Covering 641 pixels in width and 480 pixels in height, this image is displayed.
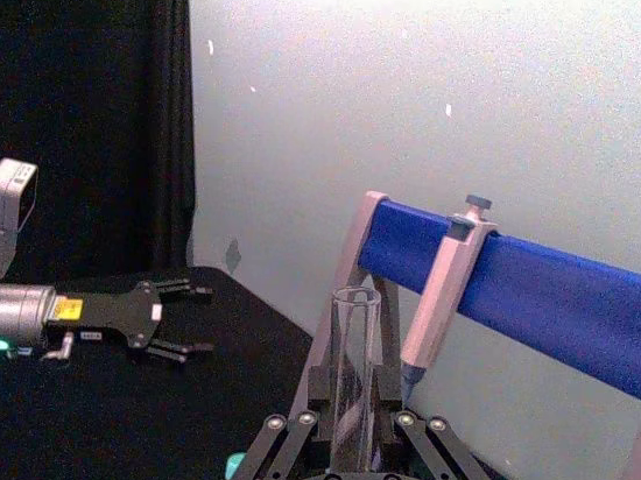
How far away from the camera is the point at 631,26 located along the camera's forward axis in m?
0.348

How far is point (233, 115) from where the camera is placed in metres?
0.885

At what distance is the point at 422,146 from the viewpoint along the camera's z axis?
0.528 metres

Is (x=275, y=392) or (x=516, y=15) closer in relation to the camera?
(x=516, y=15)

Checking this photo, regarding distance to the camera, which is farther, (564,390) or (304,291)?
(304,291)

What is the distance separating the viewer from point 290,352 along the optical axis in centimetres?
67.6

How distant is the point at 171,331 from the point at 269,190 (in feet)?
0.931

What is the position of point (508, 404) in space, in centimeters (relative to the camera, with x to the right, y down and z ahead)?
(19.3, 17.0, 46.6)

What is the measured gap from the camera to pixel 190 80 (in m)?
1.014

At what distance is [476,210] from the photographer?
0.337m

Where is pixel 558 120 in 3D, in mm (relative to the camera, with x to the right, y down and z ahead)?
(212, -106, 400)

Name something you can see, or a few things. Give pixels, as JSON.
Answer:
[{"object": "clear test tube", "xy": [356, 362]}]

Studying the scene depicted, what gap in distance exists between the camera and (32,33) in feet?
2.779

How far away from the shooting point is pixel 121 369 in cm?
59.3

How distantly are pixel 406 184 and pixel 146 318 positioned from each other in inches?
12.80

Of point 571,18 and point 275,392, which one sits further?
point 275,392

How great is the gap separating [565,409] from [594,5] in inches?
14.00

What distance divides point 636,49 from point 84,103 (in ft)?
3.057
